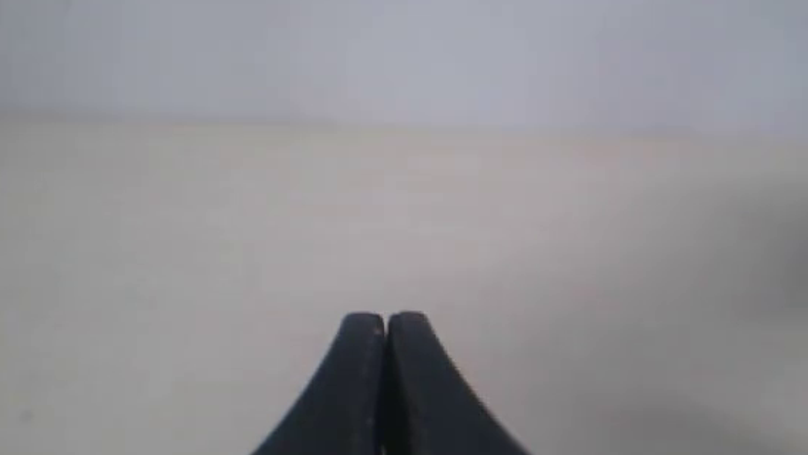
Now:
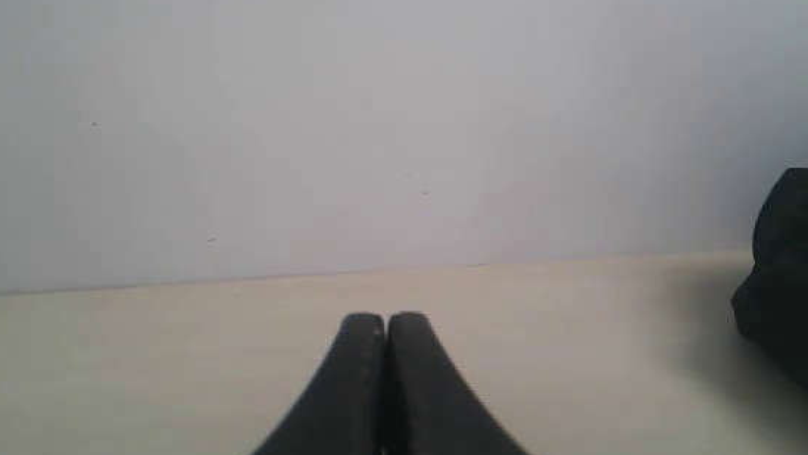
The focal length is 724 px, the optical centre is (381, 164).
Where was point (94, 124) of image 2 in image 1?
out of view
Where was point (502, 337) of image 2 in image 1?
[676, 221]
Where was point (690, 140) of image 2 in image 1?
out of view
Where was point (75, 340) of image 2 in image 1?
[272, 175]
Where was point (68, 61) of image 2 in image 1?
out of view
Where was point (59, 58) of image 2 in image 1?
out of view
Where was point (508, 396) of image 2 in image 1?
[676, 283]
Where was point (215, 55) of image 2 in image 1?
out of view
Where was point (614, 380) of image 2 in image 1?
[792, 281]
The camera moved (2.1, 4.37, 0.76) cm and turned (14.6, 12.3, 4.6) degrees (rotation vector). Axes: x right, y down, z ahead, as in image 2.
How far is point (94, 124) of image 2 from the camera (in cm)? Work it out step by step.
Same point in image 1: out of view, so can't triangulate
Estimated depth ~ 66.2 cm
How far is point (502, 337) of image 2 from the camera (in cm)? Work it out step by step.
Same point in image 1: (676, 221)
Lens distortion: small
With the camera's turn undone = (676, 221) rotated by (-14.6, -12.3, -4.6) degrees = (527, 387)
Disparity in y = 387 - 337 = 50 px
Pixels from centre = 387 - 164 = 223 px
Depth = (focal length * move down - pixels from centre * move ahead) / disparity = (724 * 4.37 - 223 * 0.76) / 50 = (3163.88 - 169.48) / 50 = 2994.4 / 50 = 59.9 cm
